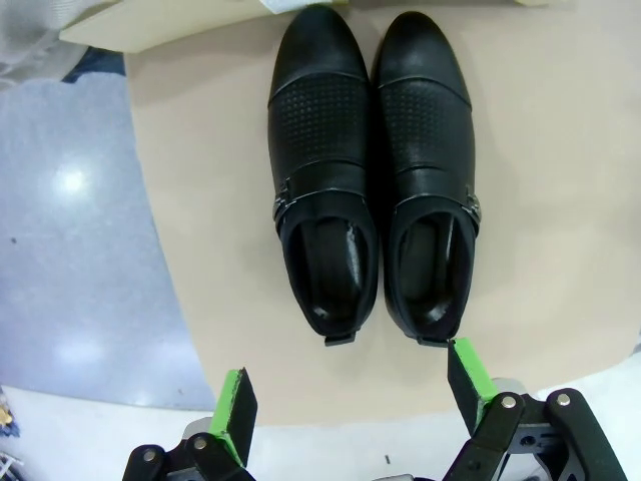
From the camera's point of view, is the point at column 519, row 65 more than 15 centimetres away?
yes

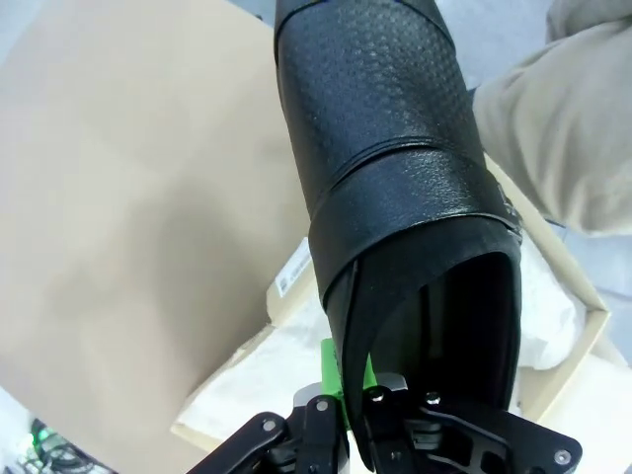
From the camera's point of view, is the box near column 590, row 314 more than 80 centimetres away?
no

